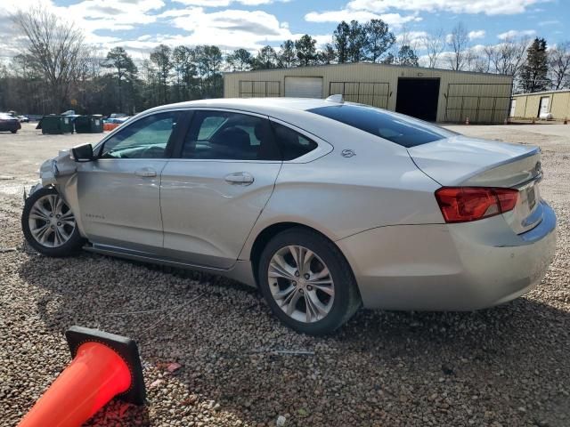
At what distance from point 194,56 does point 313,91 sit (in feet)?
152

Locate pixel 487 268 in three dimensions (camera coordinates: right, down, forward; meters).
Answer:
(1.11, 0.30, 2.45)

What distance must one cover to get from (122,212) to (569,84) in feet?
292

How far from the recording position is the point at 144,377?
261cm

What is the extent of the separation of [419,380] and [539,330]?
1111 mm

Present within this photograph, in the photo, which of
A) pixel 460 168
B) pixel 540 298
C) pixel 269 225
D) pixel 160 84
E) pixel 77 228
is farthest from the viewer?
pixel 160 84

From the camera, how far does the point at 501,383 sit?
252 centimetres

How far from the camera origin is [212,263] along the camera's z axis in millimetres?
3412

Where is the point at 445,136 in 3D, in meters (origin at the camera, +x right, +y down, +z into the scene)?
(1.21, -0.58, 3.35)

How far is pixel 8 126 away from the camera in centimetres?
2781

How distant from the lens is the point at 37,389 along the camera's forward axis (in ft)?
8.21

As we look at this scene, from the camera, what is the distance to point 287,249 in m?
2.98

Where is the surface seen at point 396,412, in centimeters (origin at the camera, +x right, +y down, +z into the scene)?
(58, 103, 231)

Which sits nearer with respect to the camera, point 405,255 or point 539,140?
point 405,255

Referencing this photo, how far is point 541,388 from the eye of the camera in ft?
8.17

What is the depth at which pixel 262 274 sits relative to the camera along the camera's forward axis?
313 cm

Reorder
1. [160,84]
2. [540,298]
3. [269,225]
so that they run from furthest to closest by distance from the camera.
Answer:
[160,84] > [540,298] > [269,225]

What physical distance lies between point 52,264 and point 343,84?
37.7 metres

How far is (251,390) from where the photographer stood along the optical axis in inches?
98.3

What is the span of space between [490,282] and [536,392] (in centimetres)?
65

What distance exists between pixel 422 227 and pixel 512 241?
522mm

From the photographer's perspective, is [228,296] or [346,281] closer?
[346,281]

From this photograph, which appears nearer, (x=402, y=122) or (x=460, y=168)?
(x=460, y=168)
